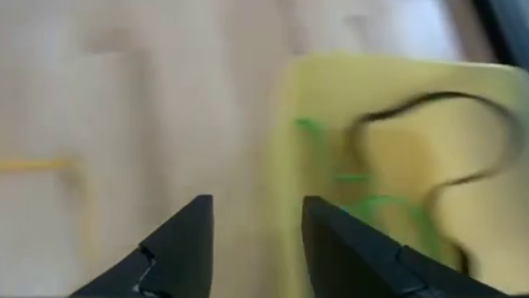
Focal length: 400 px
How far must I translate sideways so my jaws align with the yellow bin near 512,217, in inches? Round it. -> Right by 5in
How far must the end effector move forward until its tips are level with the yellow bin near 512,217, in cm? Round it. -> ~8cm
